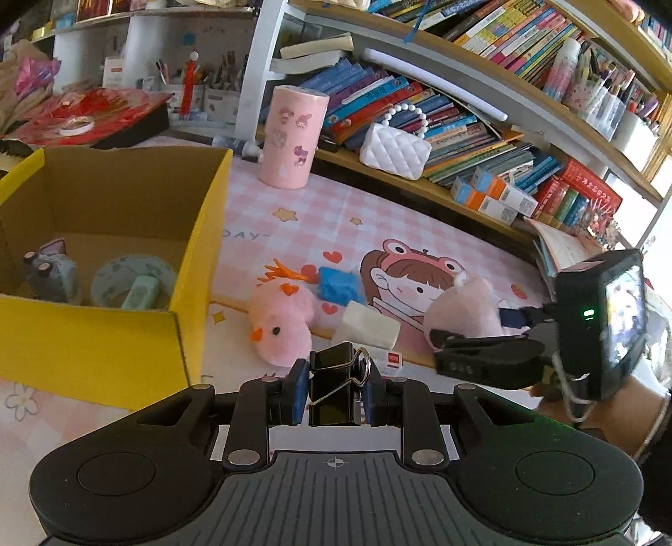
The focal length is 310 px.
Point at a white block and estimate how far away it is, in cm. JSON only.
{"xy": [370, 328], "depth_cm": 26.7}
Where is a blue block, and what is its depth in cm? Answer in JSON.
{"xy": [340, 285], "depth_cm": 32.1}
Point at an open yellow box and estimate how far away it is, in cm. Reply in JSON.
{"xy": [104, 336], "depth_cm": 12.4}
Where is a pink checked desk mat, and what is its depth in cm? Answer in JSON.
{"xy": [319, 209], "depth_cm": 46.9}
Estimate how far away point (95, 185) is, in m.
0.251
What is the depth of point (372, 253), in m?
0.422
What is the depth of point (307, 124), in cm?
42.0
